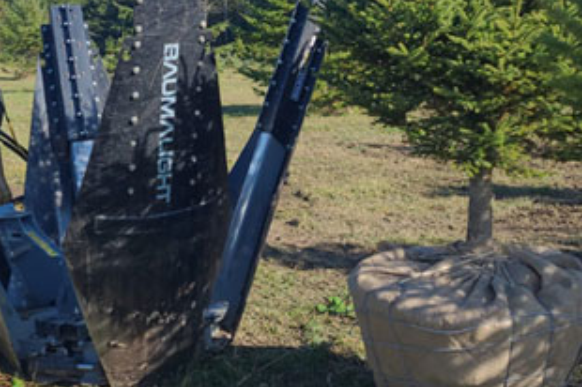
(1) Of the black spade blade near 153,194 and the burlap root ball, is the latter farther from the camera? True or false?
Solution: False.
(2) Report the depth value at the spot at pixel 462,74. Reply in plain English.
Solution: It's about 4.99 metres away.
(3) What's the camera's distance to the spot at pixel 198,81? Reply in plain English.
Solution: Close to 3.80 metres.
(4) does the spot at pixel 132,106 sit further than 2 metres away from the lens
True or false?
Solution: True.
(5) distance the burlap root ball near 474,340 and the black spade blade near 153,194
Reply in plain English.
Solution: Around 1.31 metres.
(6) Is the spot at pixel 128,280 less than 6.9 metres out from the lens? True or false?
Solution: True.
(7) What's the spatial distance between the spot at pixel 132,106 and the spot at pixel 128,280? Reply in plain English.
Solution: ~0.71 metres
